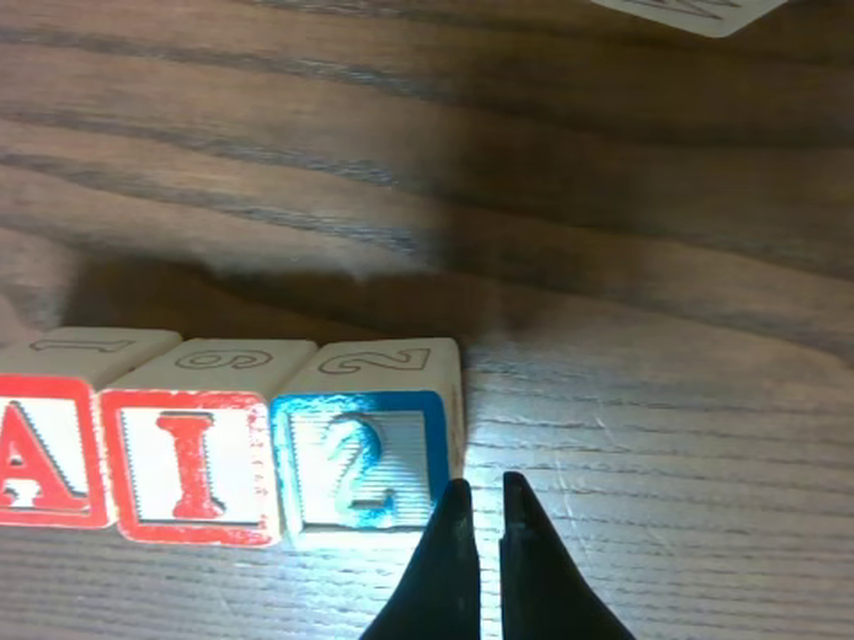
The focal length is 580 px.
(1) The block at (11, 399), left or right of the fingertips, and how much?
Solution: Left 0.079 m
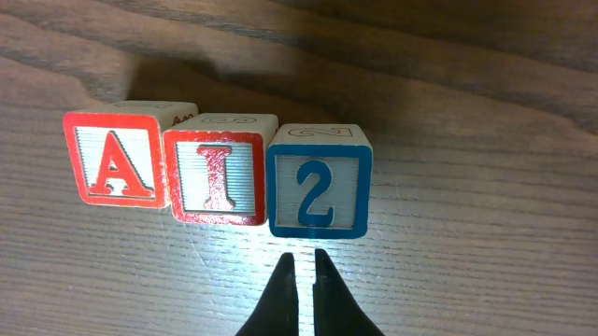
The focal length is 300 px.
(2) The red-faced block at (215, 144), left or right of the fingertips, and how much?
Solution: Left 0.023 m
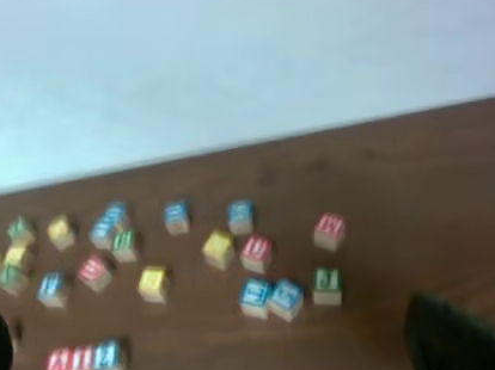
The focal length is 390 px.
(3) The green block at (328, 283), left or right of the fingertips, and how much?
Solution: Right 0.150 m
